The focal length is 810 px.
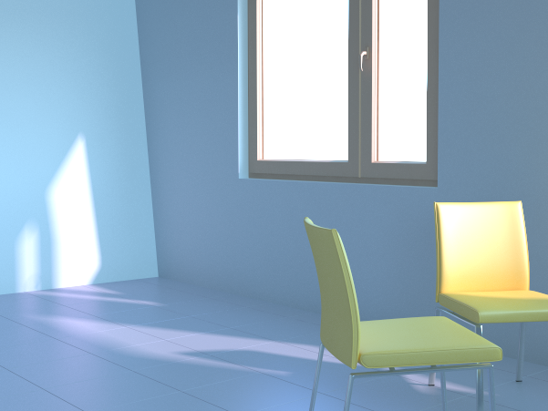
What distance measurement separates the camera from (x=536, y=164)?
3.37 meters

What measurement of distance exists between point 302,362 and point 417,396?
2.00 feet

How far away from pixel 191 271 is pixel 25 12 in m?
1.99

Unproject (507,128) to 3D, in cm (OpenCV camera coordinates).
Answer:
(99, -32, 346)

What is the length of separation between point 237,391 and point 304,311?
148cm

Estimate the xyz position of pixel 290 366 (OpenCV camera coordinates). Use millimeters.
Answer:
(67, 667, 3360)

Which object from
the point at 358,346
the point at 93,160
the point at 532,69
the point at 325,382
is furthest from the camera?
the point at 93,160

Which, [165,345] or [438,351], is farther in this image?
[165,345]

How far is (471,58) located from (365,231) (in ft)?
3.37

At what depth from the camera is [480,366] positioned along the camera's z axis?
7.17ft

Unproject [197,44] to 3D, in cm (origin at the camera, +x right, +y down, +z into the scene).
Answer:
(-49, -103, 512)

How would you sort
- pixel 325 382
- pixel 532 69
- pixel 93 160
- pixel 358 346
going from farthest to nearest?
pixel 93 160, pixel 532 69, pixel 325 382, pixel 358 346

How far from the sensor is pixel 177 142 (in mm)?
5351

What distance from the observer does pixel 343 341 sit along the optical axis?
7.16 feet

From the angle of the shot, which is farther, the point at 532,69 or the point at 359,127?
the point at 359,127

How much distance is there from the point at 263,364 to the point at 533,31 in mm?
1766

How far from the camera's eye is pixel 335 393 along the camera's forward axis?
9.88ft

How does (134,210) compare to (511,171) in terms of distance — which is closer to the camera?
(511,171)

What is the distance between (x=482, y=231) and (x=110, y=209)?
3.01 m

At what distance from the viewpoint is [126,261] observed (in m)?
5.46

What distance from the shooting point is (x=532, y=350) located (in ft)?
11.3

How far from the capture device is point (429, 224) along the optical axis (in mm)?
3806

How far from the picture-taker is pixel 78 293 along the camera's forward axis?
4.97 meters
